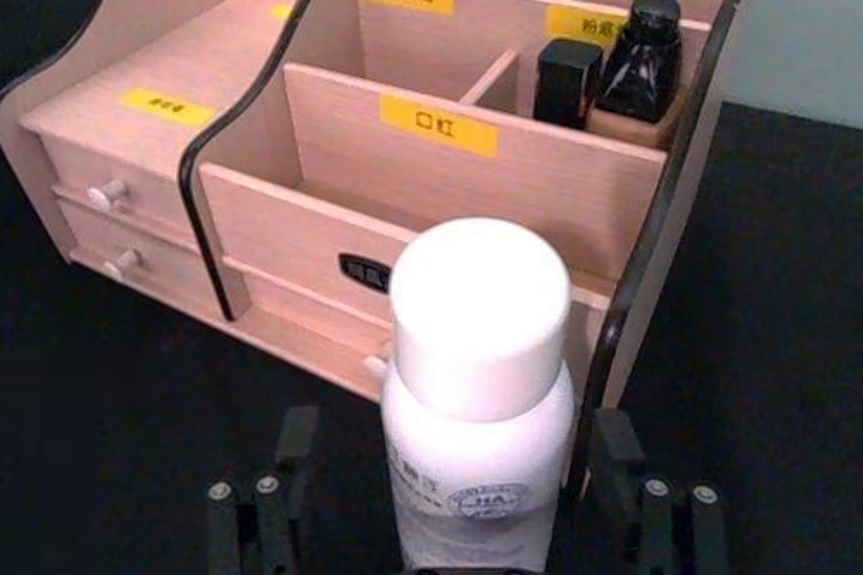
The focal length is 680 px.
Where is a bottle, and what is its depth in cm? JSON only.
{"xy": [477, 406], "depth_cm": 13.3}
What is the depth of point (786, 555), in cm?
22.6
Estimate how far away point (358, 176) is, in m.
0.301
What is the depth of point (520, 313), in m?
0.126
